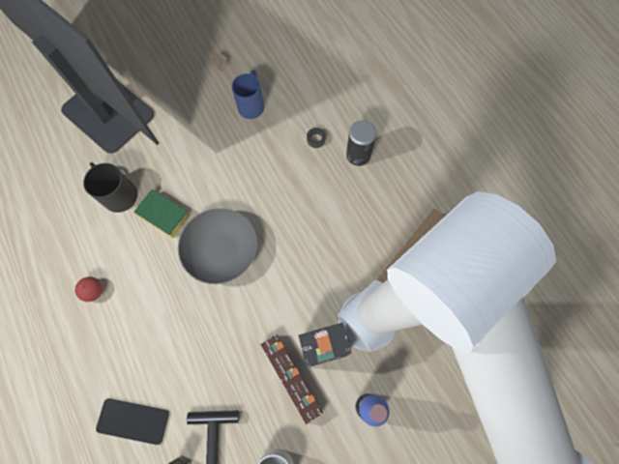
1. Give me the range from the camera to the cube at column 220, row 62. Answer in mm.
1236 mm.
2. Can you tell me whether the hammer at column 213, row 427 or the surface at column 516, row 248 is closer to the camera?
The surface at column 516, row 248.
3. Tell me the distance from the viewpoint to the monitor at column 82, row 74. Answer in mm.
997 mm.
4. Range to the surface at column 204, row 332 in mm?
1041 mm.
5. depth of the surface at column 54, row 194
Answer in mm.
1155 mm.
